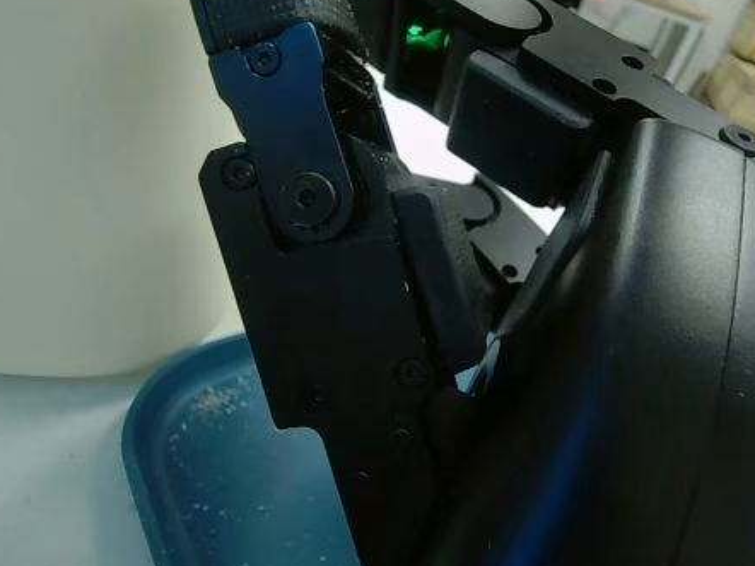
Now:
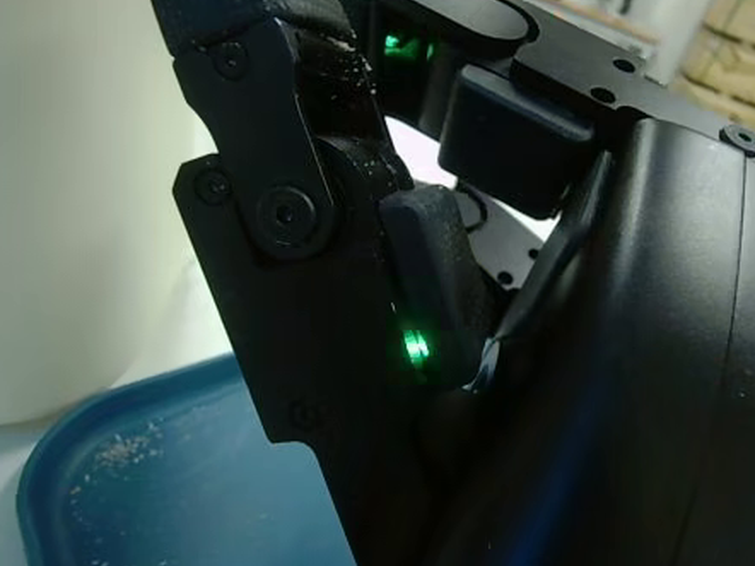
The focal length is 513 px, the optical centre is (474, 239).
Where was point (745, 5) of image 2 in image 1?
out of view
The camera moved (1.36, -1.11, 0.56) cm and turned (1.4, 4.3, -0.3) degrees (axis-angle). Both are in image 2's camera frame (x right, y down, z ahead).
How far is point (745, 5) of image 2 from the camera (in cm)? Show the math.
In image 1: out of view, so can't triangulate
Estimated depth ≈ 288.5 cm
